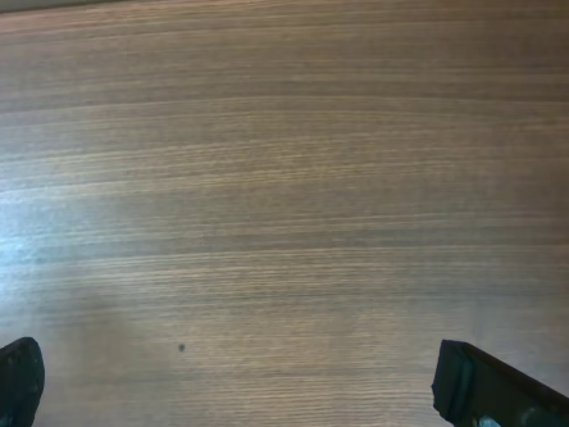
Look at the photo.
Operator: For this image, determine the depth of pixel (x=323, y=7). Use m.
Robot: 0.372
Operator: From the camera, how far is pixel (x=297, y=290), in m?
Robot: 0.340
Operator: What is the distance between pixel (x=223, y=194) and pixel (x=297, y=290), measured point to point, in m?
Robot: 0.100
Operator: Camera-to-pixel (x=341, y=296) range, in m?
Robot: 0.341
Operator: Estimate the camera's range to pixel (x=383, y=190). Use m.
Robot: 0.354
